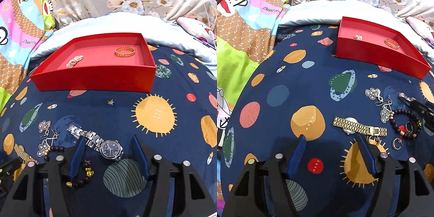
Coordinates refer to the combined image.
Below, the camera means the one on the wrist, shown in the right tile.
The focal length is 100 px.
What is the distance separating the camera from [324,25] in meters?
0.306

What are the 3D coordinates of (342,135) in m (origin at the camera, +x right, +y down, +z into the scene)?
(0.021, 0.035, 0.125)

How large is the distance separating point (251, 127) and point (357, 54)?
228 mm

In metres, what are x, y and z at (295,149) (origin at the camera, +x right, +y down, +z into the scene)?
(-0.028, 0.037, 0.085)

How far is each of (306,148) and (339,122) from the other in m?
0.054

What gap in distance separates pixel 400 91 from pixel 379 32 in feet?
0.959

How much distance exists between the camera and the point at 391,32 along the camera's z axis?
254 millimetres

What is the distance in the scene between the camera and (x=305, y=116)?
0.137 meters

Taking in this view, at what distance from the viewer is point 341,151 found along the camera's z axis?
0.116 m

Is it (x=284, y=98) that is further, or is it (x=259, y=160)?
(x=284, y=98)

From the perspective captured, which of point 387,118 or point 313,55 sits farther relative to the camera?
point 313,55

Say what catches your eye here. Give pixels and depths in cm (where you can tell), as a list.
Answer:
- red box (366,50): 16.1 cm
- gold watch (359,127): 12.7 cm
- dark bead bracelet (405,123)
- small hoop (397,143)

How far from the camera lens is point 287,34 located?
0.362m

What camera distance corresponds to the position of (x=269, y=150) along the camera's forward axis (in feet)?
0.374

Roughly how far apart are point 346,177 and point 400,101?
15.3cm

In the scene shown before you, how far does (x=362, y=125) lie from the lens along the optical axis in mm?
129

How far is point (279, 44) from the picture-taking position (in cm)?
24.0
